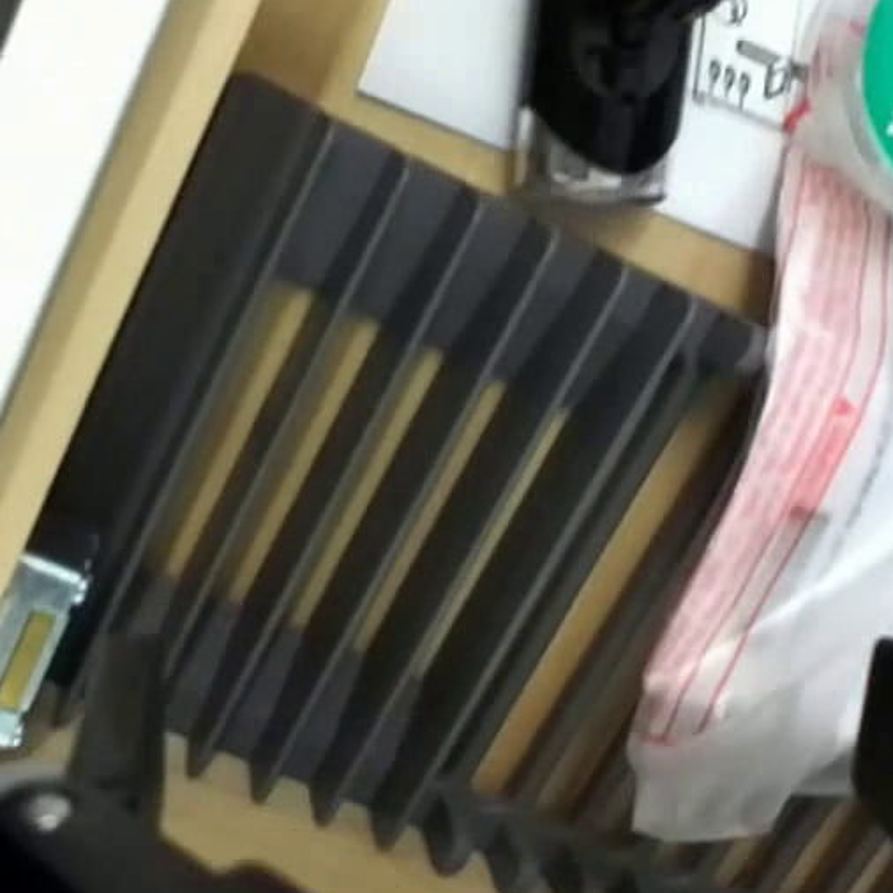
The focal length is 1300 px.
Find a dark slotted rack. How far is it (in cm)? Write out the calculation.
Pixel: (406, 382)
Edge pixels: (443, 868), (695, 299)
Span in the image = √((695 − 443)² + (868 − 299)²) = 622 px
Physical span ≈ 14.8 cm
Distance = focal length × physical span ÷ span in the image = 1300 × 14.8 ÷ 622 = 30.9 cm
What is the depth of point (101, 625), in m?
0.30
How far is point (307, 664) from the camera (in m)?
0.31
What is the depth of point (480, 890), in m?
0.32
